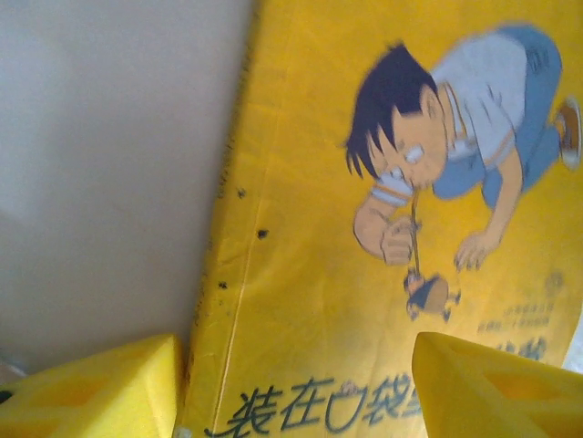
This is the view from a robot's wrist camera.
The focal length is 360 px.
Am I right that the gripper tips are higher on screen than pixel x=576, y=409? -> yes
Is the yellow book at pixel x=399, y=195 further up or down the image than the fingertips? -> up
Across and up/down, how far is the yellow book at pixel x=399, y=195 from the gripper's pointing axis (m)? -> 0.029m right, then 0.032m up
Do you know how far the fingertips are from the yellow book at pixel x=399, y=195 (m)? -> 0.051m
